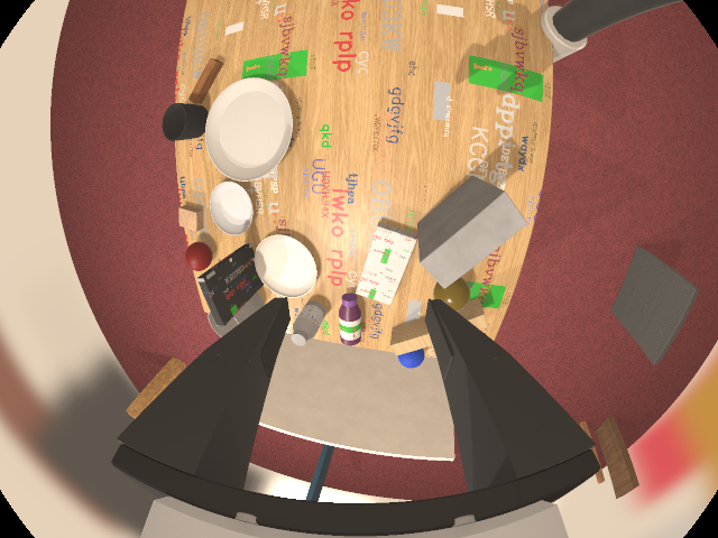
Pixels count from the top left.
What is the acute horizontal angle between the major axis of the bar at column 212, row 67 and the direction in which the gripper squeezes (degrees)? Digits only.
51
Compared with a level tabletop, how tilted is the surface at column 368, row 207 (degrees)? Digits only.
0
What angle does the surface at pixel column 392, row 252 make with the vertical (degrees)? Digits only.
90
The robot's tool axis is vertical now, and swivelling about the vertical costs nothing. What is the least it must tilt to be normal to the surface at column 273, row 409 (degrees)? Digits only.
90
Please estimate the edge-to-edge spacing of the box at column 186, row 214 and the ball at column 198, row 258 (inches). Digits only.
1
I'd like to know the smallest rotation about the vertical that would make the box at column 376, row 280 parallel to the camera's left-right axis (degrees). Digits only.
74
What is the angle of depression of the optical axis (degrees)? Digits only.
62
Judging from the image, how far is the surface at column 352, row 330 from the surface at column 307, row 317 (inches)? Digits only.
4
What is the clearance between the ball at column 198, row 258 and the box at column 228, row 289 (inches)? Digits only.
3
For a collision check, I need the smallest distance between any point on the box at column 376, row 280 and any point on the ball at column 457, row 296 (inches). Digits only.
2
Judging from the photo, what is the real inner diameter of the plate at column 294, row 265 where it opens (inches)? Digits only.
5
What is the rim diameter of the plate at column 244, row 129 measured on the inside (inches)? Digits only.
7
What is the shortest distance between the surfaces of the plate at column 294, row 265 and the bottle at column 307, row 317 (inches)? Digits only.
1
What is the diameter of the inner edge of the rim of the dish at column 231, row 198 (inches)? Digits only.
4
